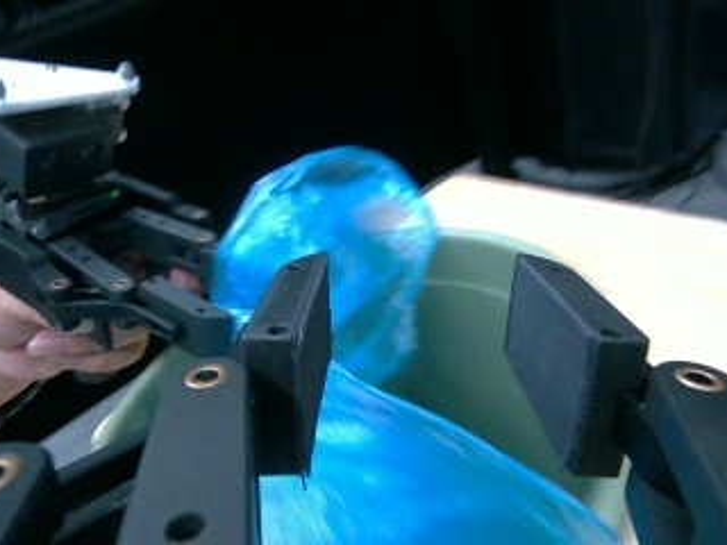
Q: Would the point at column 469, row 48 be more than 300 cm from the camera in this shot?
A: no
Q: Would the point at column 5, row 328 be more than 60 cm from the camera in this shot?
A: no
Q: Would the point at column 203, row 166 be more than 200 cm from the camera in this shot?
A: no
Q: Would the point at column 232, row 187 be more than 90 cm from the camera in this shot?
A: yes
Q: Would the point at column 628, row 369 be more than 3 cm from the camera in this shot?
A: yes
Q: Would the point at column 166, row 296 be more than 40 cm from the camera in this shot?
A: no
